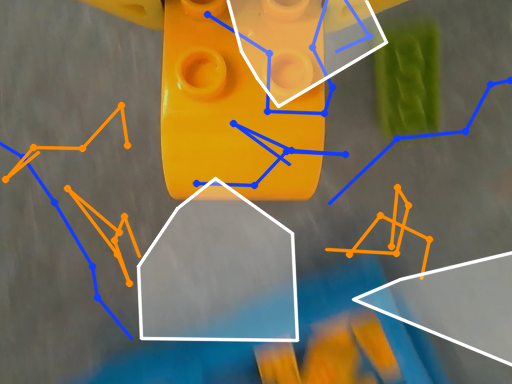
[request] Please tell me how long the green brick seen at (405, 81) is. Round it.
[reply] around 0.07 meters
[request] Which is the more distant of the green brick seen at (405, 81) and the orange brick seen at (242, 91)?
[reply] the green brick
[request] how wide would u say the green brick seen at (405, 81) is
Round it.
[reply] around 0.03 meters
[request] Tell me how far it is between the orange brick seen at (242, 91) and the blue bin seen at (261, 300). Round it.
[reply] around 0.25 meters
